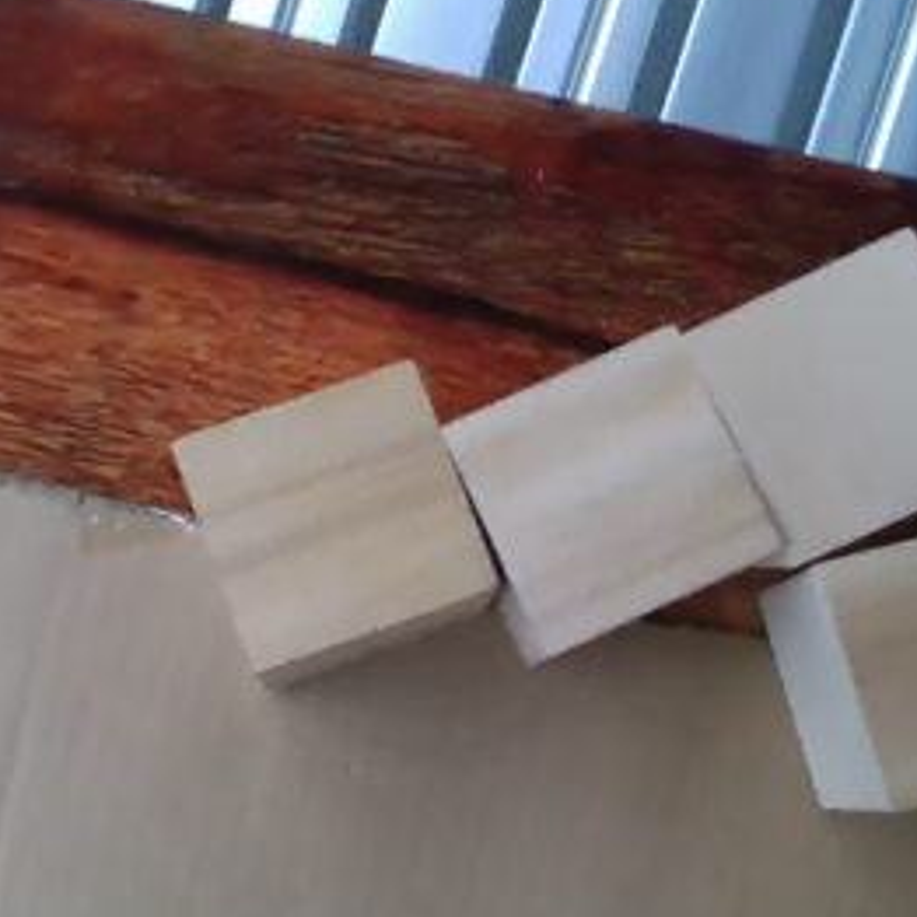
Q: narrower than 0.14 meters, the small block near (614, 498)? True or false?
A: True
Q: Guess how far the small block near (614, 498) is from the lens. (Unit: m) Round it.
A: 0.36 meters
